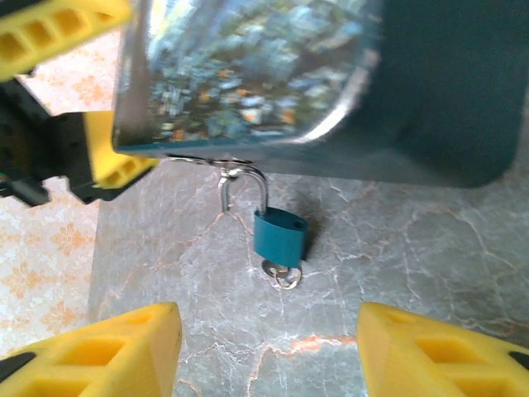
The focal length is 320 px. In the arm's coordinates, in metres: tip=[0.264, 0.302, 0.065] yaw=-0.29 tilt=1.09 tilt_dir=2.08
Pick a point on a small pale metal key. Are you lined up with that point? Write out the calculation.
Small pale metal key: at (285, 275)
Spot straight below the gripper: (376, 305)
Error right in the image ≈ -0.052 m
Error up in the image ≈ 0.011 m
Image right, in the arm's axes = (cos(yaw), sin(yaw)) = (cos(-0.29), sin(-0.29)) = (0.958, -0.286)
Image up, in the arm's axes = (-sin(yaw), cos(yaw)) = (0.286, 0.958)
Move = error right * image right + error up * image up = -0.052 * (0.958, -0.286) + 0.011 * (0.286, 0.958) = (-0.047, 0.025) m
New position = tip + move = (0.264, 0.302) + (-0.047, 0.025) = (0.217, 0.327) m
Length of the move = sqrt((-0.047)^2 + 0.025^2) = 0.053 m
Lined up (within 0.02 m)? 0.053 >= 0.02, so no
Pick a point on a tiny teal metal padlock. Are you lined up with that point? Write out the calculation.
Tiny teal metal padlock: at (279, 236)
Spot straight below the gripper: (376, 305)
Error right in the image ≈ -0.032 m
Error up in the image ≈ 0.028 m
Image right, in the arm's axes = (cos(yaw), sin(yaw)) = (cos(-0.29), sin(-0.29)) = (0.958, -0.286)
Image up, in the arm's axes = (-sin(yaw), cos(yaw)) = (0.286, 0.958)
Move = error right * image right + error up * image up = -0.032 * (0.958, -0.286) + 0.028 * (0.286, 0.958) = (-0.023, 0.036) m
New position = tip + move = (0.264, 0.302) + (-0.023, 0.036) = (0.241, 0.338) m
Length of the move = sqrt((-0.023)^2 + 0.036^2) = 0.043 m
Lined up (within 0.02 m)? 0.043 >= 0.02, so no
